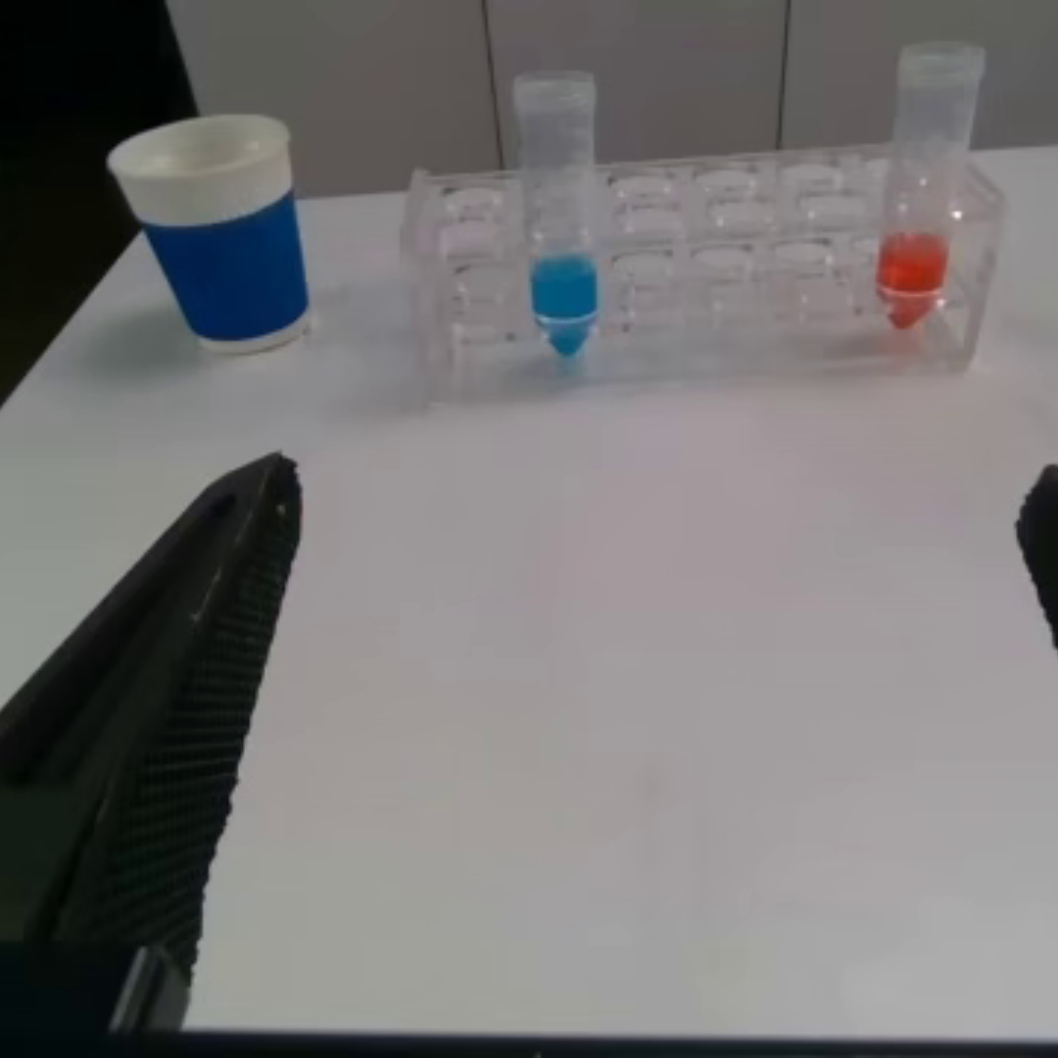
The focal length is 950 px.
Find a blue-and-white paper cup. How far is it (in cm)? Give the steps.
Position in the image: (230, 274)
Edges: (195, 118), (222, 348)
Size in pixels = sqrt((222 - 195)^2 + (348 - 118)^2) = 232 px
Physical size: about 10.8 cm
Distance = focal length * physical size / size in pixels = 950 * 10.8 / 232 = 44.2 cm
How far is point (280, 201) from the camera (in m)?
0.423
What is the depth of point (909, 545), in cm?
32.8
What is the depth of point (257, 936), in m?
0.235
